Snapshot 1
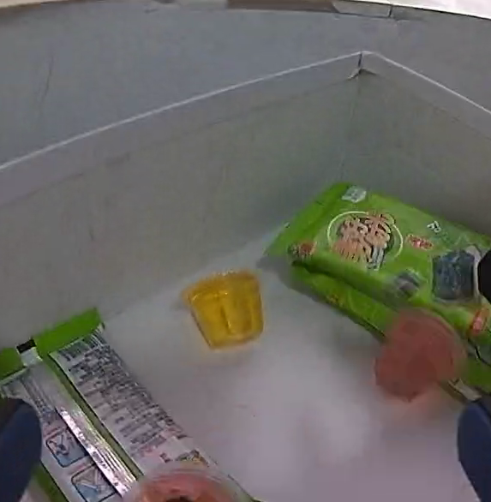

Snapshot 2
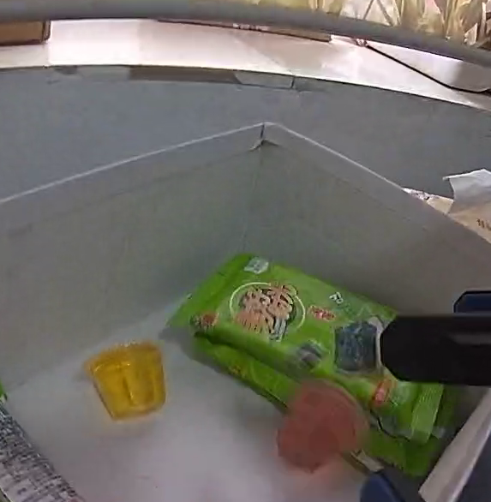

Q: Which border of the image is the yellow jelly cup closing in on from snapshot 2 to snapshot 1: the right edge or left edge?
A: right edge
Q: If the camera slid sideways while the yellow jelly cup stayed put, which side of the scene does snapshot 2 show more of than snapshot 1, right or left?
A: right
